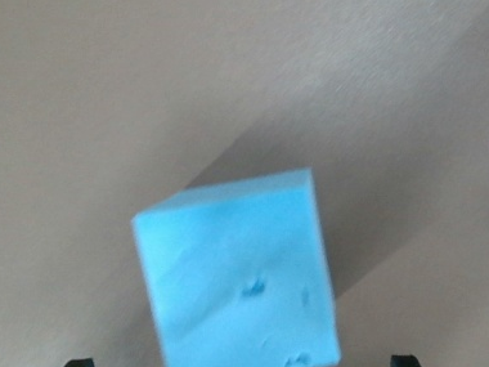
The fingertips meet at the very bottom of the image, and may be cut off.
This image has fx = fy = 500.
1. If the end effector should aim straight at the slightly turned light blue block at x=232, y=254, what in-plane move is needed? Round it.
0.00 metres left; 0.04 metres up
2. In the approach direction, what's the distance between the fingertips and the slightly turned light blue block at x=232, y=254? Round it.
0.01 metres
